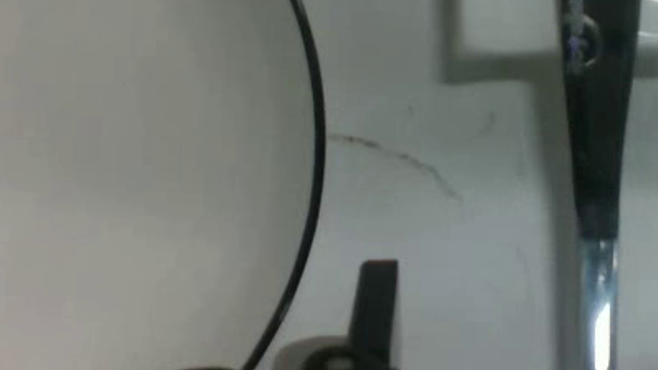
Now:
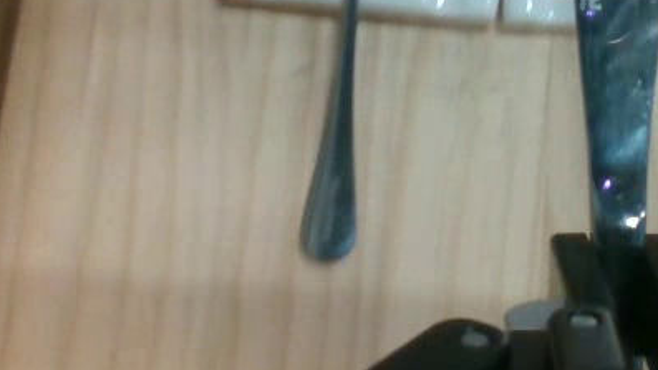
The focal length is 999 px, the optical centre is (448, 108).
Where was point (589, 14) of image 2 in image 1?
moved
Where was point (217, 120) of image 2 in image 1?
out of view
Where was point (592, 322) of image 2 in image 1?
on the gripper
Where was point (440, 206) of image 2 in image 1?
out of view
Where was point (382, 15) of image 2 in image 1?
out of view
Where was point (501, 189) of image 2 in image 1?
out of view
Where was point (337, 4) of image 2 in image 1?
out of view
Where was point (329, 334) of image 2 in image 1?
out of view
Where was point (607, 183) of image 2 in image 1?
moved
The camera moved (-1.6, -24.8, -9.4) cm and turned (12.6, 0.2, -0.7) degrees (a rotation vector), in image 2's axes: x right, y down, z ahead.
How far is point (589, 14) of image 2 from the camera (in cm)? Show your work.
Same point in image 1: it moved, so can't triangulate
Depth ~ 17.6 cm
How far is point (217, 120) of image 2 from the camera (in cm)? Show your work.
Same point in image 1: out of view, so can't triangulate
Depth ~ 41.2 cm
